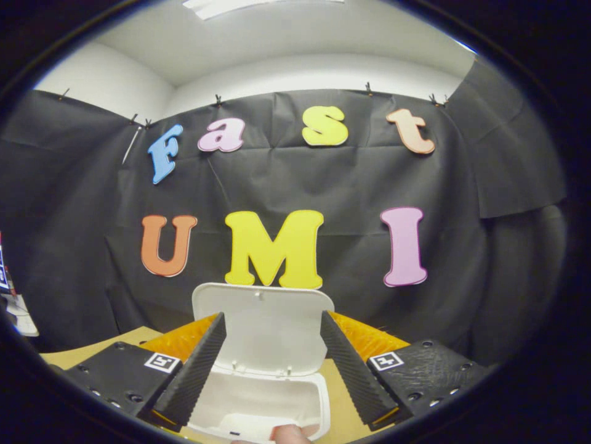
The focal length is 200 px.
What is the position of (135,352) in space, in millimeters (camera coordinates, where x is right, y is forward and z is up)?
(-76, 49, -72)

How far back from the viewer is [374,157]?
0.681 m

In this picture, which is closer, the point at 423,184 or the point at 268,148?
the point at 423,184

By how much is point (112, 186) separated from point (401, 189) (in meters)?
1.414

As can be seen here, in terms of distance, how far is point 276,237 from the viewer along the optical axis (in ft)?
2.211

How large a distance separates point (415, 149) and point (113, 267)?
1.558 meters

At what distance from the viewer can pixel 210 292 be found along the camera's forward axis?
221mm

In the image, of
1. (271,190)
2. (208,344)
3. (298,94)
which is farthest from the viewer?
(298,94)

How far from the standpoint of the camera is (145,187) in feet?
2.582

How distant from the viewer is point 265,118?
786 millimetres

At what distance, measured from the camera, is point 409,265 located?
57.0cm

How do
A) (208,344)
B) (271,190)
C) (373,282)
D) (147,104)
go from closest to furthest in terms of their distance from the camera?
(208,344), (373,282), (271,190), (147,104)

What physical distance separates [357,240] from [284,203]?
28.7 cm

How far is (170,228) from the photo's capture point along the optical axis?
723 mm

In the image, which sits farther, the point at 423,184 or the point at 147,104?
the point at 147,104

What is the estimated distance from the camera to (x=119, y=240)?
707 millimetres

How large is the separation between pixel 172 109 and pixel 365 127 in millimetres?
1994

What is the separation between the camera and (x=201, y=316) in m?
0.221

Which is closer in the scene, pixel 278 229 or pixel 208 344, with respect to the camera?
pixel 208 344

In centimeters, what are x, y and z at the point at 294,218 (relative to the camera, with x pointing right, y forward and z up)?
(-0.3, 67.3, 1.3)

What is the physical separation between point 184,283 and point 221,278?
0.174 metres

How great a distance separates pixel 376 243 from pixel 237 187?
1.816 ft

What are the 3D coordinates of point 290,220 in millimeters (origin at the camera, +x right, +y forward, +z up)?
(-15, 674, 6)
